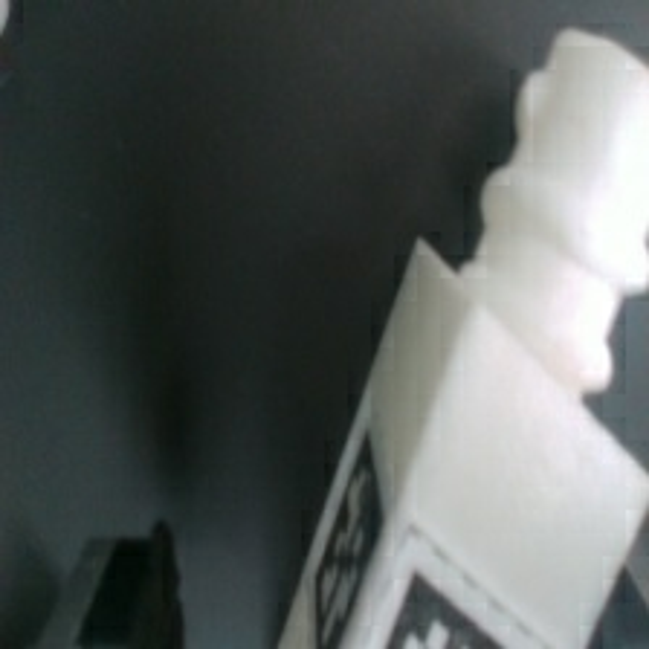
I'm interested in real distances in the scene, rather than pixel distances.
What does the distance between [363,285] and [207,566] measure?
0.053 meters

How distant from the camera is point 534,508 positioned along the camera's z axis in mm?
72

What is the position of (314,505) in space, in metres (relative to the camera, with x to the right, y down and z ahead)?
(-0.003, 0.025, 0.108)

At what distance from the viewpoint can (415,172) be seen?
0.325ft

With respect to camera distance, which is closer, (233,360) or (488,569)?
(488,569)

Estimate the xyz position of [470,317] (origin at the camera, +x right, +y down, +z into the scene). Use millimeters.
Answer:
(21, 0, 69)

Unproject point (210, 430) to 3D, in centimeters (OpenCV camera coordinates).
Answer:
(-2.7, 1.4, 10.5)

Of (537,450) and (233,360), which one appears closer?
(537,450)

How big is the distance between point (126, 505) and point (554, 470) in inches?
3.52

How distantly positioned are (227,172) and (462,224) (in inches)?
2.03

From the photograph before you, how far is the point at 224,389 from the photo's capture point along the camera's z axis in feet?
0.340

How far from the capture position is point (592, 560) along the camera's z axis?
0.073m

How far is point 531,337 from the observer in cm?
7.9

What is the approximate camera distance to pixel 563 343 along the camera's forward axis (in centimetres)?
7.7

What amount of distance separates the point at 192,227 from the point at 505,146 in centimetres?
6.8

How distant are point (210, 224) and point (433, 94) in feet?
0.165

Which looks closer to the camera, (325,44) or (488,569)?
(488,569)

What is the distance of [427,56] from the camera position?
0.096 meters

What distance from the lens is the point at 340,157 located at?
0.322 ft

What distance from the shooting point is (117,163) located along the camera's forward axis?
0.316 feet
